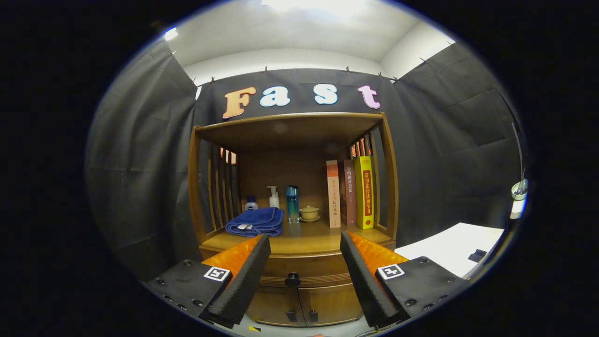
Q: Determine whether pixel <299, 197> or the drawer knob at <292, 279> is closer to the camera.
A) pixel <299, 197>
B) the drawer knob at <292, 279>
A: B) the drawer knob at <292, 279>
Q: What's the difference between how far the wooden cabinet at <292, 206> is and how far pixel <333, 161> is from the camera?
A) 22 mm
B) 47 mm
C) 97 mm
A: C) 97 mm
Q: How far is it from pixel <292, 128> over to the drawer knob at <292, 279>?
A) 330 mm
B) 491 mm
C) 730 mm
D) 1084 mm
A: B) 491 mm
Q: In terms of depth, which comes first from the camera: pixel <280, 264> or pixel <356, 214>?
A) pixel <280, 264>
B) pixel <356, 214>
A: A) pixel <280, 264>
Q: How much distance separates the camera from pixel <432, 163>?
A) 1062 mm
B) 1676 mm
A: A) 1062 mm
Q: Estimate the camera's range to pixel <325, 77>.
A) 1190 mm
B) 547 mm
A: A) 1190 mm
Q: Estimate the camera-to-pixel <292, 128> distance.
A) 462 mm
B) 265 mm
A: A) 462 mm
